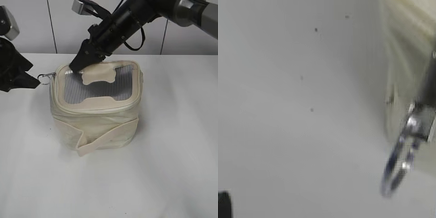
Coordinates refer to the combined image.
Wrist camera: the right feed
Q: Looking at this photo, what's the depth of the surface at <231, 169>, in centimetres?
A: 26.6 cm
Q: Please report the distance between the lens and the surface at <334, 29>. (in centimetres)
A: 29.2 cm
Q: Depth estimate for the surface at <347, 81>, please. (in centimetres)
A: 27.7 cm
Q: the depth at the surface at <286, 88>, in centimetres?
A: 28.1 cm
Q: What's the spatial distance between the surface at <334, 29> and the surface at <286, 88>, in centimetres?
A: 4.9 cm
